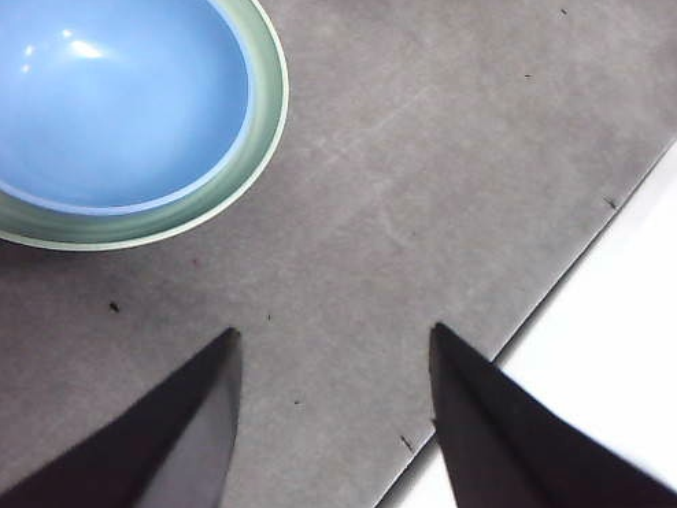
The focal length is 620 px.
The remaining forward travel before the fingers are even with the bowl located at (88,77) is 0.22 metres.
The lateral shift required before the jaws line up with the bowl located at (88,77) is 0.13 metres left.
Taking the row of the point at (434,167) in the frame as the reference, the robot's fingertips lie below it.
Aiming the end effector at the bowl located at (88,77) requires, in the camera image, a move up.
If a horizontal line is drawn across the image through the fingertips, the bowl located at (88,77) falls above it.
